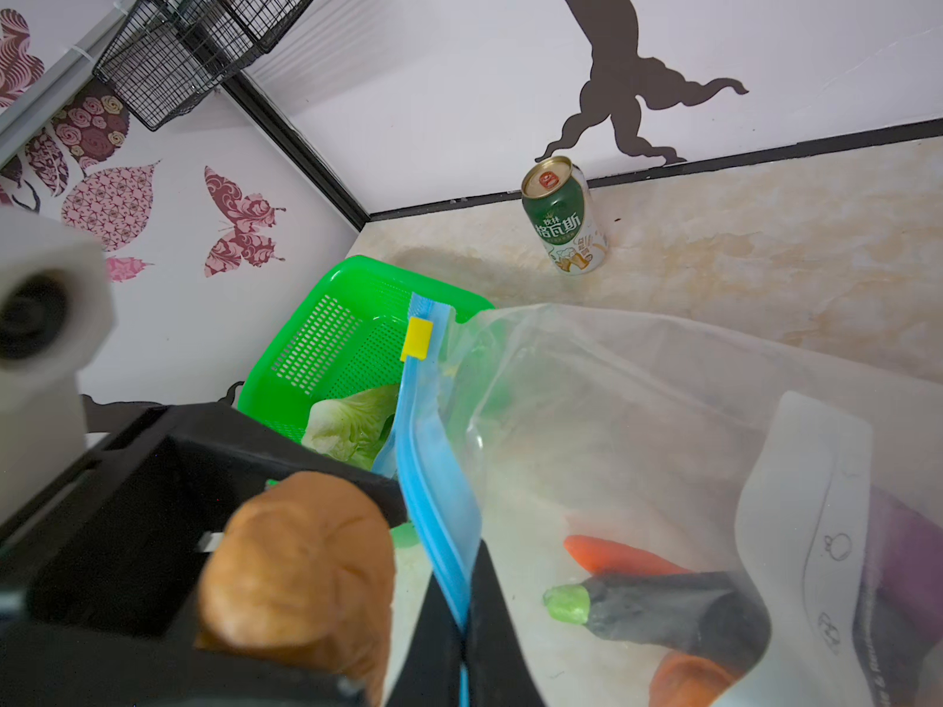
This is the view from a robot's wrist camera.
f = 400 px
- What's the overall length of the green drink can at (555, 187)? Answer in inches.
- 4.7 inches
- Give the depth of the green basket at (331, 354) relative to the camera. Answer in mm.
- 622 millimetres
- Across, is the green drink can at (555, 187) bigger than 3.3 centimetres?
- yes
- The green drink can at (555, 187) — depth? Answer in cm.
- 38.2 centimetres
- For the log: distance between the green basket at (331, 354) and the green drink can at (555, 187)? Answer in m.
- 0.413 metres
